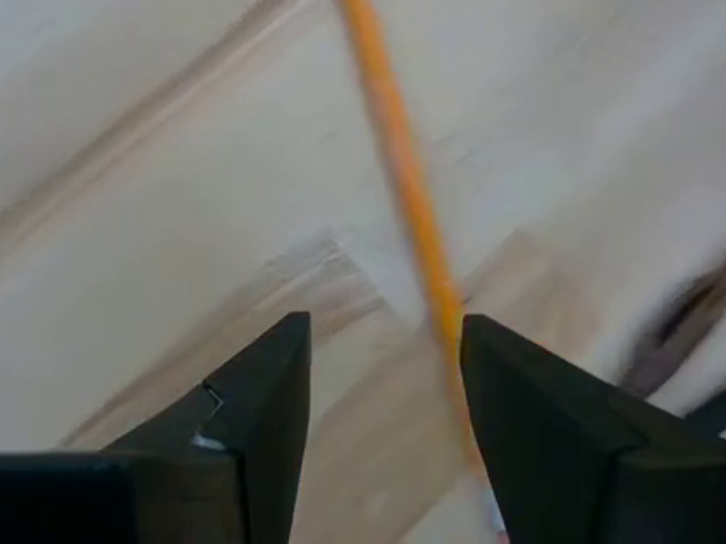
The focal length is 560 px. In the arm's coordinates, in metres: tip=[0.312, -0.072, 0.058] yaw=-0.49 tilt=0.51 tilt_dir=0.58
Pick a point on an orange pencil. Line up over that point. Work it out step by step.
Orange pencil: pixel (398, 166)
Where the gripper would land: (323, 322)
Gap right in the picture ≈ 0.022 m
Gap up in the picture ≈ 0.047 m
Picture right, in the arm's axes = (cos(yaw), sin(yaw)) = (cos(-0.49), sin(-0.49)) = (0.882, -0.471)
Picture up, in the arm's axes = (-sin(yaw), cos(yaw)) = (0.471, 0.882)
Move = gap right × picture right + gap up × picture up = 0.022 × (0.882, -0.471) + 0.047 × (0.471, 0.882) = (0.042, 0.031) m
New position = tip + move = (0.312, -0.072) + (0.042, 0.031) = (0.354, -0.041) m
Length of the move = √(0.042² + 0.031²) = 0.052 m
Lined up before moving (within 0.02 m)? 0.052 ≥ 0.02, so no
